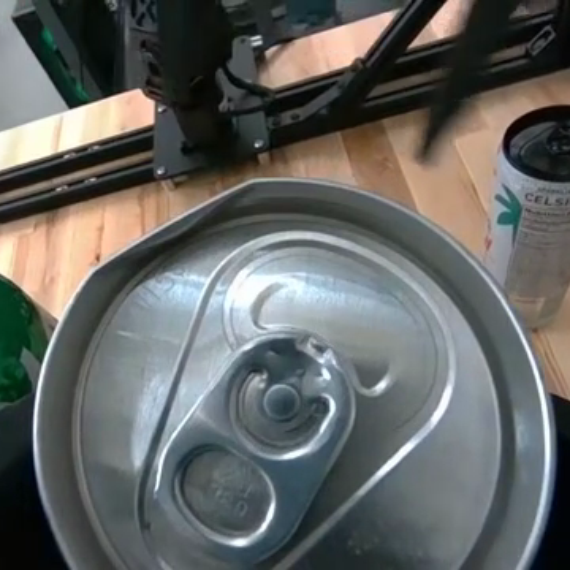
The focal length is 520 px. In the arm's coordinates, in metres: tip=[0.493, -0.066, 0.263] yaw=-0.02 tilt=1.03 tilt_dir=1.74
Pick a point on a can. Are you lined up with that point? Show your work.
Can: pixel (293, 388)
Spot straight below the gripper: (279, 378)
Gap right in the picture ≈ 0.008 m
Gap up in the picture ≈ -0.021 m
Picture right, in the arm's axes = (cos(yaw), sin(yaw)) = (cos(-0.02), sin(-0.02)) = (1.000, -0.020)
Picture up, in the arm's axes = (-sin(yaw), cos(yaw)) = (0.020, 1.000)
Move = gap right × picture right + gap up × picture up = 0.008 × (1.000, -0.020) + (-0.021) × (0.020, 1.000) = (0.008, -0.021) m
New position = tip + move = (0.493, -0.066) + (0.008, -0.021) = (0.501, -0.087) m
Length of the move = √(0.008² + (-0.021)²) = 0.022 m
Lined up (within 0.02 m)? 0.022 ≥ 0.02, so no
